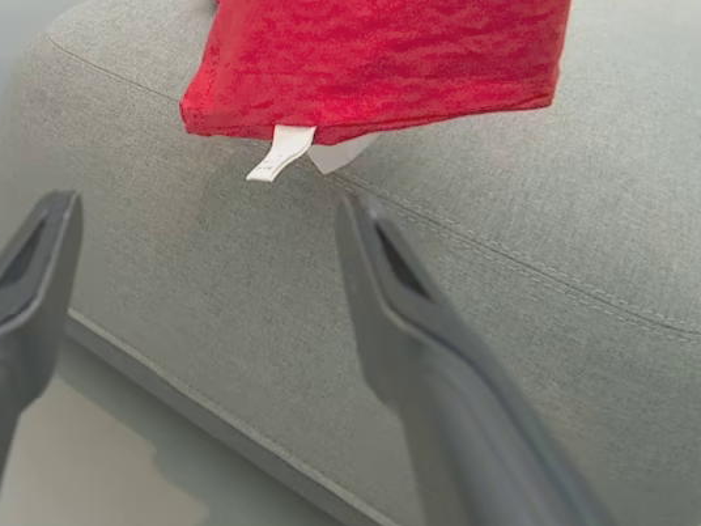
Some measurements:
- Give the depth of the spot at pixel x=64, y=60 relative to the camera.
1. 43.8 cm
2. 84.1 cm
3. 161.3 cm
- 1
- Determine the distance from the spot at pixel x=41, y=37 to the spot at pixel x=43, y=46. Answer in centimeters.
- 1.6 cm
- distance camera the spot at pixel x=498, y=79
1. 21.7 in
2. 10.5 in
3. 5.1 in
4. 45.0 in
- 2
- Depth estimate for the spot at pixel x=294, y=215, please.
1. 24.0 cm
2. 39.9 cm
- 2
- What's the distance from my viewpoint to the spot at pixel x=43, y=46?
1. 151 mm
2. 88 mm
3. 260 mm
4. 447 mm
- 4
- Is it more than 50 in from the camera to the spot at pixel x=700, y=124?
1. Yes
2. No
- 2
